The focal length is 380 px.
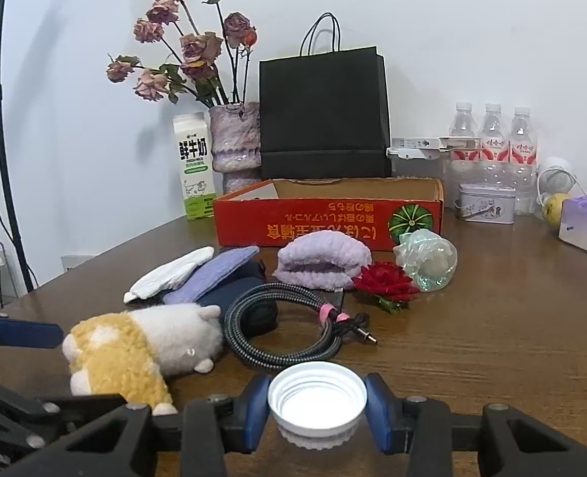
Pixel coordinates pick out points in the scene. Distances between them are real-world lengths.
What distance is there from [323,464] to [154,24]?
2.795ft

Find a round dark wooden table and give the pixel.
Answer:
(544,359)

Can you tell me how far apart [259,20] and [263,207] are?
566 mm

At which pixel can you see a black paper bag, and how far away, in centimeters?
(324, 106), 70.3 centimeters

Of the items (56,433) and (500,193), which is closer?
(56,433)

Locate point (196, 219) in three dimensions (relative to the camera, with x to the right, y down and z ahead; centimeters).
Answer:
(-21.1, -4.5, 80.9)

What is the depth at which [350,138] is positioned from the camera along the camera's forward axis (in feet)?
2.29

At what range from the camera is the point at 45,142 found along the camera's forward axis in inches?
46.80

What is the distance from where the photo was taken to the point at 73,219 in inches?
48.26

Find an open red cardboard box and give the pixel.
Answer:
(332, 225)

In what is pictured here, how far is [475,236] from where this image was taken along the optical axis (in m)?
0.54

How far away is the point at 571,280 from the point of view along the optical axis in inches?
13.99

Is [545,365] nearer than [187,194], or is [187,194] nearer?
[545,365]

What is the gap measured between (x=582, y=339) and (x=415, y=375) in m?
0.16

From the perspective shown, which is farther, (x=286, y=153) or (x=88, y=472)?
(x=286, y=153)

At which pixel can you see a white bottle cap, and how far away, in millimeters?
[317,402], 120 millimeters

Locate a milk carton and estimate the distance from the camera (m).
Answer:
[194,167], 0.789 m

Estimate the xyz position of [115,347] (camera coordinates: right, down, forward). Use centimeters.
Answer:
(-11.0, 6.3, 20.4)

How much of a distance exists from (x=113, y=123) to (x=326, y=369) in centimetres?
115.4

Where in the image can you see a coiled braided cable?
(286, 329)

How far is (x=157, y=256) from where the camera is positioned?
569mm

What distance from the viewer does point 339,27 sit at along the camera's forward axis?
0.75m

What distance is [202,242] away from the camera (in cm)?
62.4
